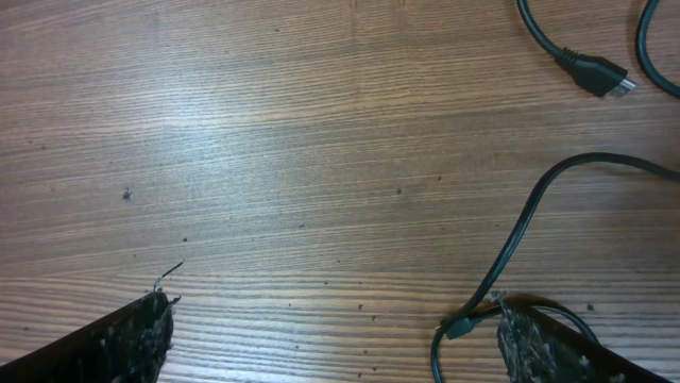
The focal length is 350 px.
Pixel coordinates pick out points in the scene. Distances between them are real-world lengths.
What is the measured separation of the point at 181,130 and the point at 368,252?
0.612 feet

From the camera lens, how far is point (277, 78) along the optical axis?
277 mm

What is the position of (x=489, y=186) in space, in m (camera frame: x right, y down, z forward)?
(0.113, -0.005, 0.261)

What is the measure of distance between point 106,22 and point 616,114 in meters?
0.413

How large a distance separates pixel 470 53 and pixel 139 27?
27.1 centimetres

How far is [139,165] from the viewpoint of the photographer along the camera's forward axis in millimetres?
297

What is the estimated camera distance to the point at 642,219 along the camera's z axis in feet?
0.817

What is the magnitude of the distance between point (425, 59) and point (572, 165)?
134 millimetres

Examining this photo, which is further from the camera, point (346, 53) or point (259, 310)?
point (259, 310)

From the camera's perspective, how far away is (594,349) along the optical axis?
66 mm

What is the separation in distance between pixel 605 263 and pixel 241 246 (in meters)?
0.282

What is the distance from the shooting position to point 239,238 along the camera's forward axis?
0.289m

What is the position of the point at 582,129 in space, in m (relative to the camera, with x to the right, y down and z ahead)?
(0.177, -0.046, 0.250)

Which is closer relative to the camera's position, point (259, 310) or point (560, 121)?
point (560, 121)

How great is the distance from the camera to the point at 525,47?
9.91 inches

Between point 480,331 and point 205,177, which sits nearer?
point 480,331

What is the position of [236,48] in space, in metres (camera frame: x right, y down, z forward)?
(-0.085, -0.117, 0.279)

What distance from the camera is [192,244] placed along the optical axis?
29.5cm

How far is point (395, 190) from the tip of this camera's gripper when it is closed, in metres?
0.184

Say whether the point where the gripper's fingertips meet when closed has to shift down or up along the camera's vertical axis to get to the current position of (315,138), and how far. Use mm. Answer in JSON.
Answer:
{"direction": "up", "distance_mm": 77}

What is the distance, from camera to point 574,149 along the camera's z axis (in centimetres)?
25.2

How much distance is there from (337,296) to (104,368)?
22.3cm

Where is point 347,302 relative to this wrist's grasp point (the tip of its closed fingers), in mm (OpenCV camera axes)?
(7, 56, 186)

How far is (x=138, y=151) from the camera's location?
29.6 cm

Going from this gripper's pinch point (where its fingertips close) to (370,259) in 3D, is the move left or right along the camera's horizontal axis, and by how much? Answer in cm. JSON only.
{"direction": "right", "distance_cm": 2.5}
